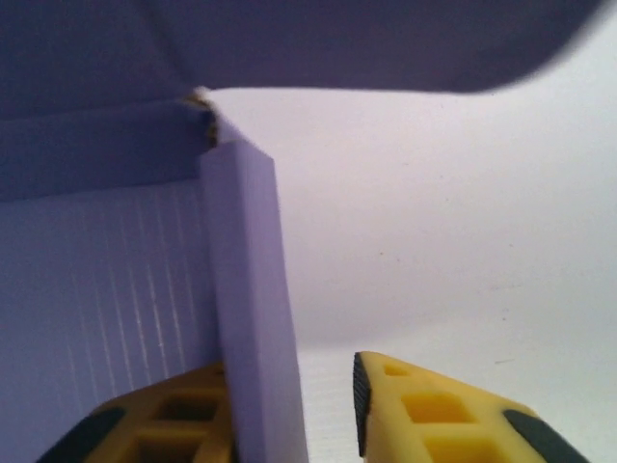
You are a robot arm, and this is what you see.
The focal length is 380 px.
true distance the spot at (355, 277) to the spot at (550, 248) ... 9.4 centimeters
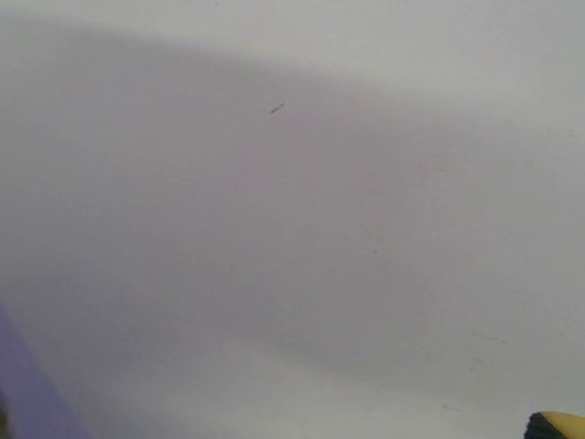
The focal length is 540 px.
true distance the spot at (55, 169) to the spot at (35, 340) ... 8.4 centimeters
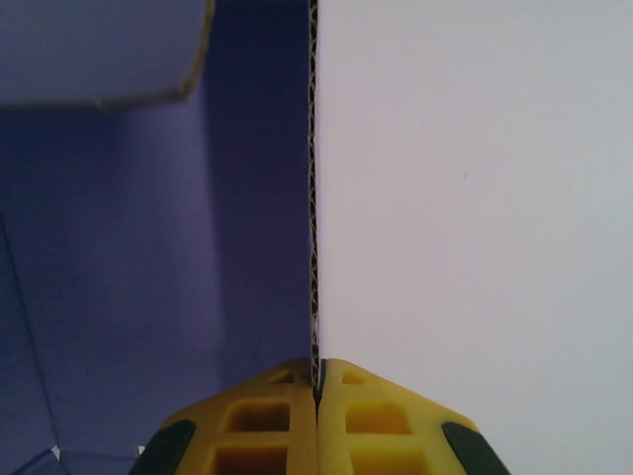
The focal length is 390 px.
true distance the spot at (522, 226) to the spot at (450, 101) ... 15.5 centimeters
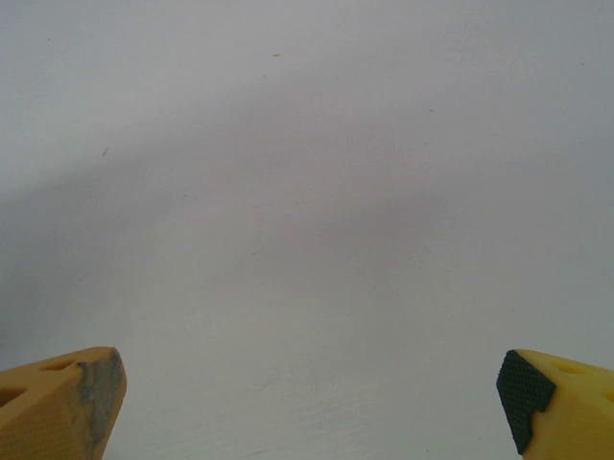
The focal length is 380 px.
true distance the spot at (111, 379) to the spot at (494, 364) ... 18.4 centimeters
